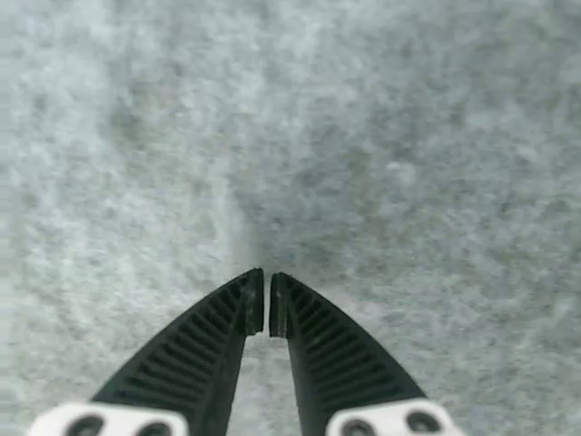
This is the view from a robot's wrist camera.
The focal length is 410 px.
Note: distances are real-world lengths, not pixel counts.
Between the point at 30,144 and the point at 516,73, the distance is 131 mm.
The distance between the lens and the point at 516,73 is 105 mm.
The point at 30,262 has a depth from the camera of 127 mm.
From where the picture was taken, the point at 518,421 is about 145 mm away.
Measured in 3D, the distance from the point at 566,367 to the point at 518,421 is 26 mm.
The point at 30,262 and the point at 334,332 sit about 95 mm from each other.
